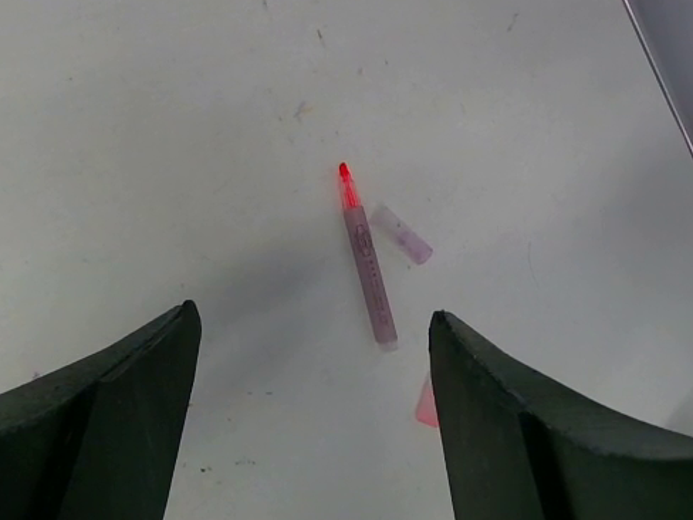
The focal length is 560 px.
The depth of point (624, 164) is 0.416 metres.
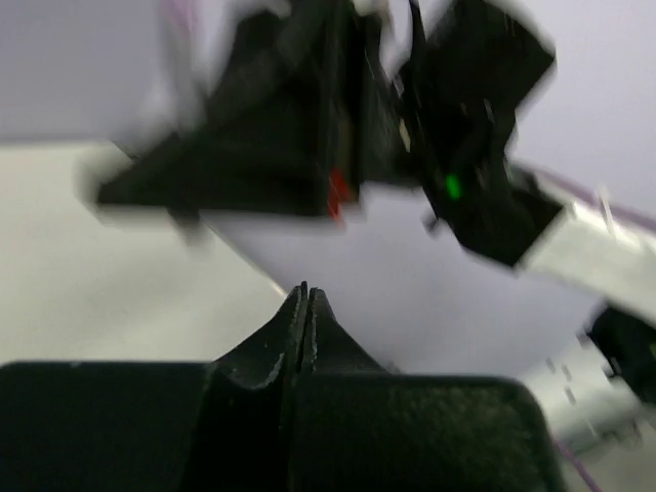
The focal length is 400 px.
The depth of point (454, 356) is 0.736 metres.
